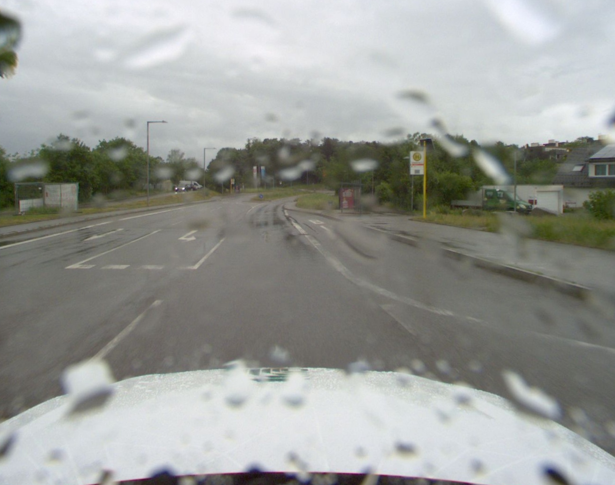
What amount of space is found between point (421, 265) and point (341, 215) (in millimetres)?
17496

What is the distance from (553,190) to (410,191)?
13.5 m

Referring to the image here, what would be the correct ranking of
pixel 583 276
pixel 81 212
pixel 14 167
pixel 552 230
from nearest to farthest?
1. pixel 583 276
2. pixel 552 230
3. pixel 81 212
4. pixel 14 167

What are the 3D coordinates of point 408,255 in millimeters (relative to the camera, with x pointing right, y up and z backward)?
(2237, -262, -10741)

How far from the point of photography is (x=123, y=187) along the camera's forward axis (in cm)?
6171

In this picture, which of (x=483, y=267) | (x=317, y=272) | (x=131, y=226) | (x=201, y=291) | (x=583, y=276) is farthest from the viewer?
(x=131, y=226)

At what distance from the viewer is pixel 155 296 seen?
6.36m

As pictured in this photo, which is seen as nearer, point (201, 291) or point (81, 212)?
point (201, 291)

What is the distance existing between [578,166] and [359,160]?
3266cm

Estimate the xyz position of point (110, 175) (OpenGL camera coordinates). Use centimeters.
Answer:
(-2520, 839, -5535)

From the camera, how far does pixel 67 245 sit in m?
12.2

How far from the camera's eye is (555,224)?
546 inches

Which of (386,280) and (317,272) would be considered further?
(317,272)

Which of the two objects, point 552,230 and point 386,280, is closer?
point 386,280

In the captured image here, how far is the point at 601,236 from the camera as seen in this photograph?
1194 centimetres

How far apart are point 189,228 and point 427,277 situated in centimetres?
1229

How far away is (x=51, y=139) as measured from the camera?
41.5m

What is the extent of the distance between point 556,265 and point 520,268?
57 centimetres

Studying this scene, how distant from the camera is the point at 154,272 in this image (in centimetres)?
835

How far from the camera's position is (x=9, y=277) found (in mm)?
7550

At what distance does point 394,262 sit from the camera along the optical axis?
9.81m

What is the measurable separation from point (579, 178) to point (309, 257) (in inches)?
1957

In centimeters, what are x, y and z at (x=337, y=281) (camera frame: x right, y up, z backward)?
(45, -60, -765)
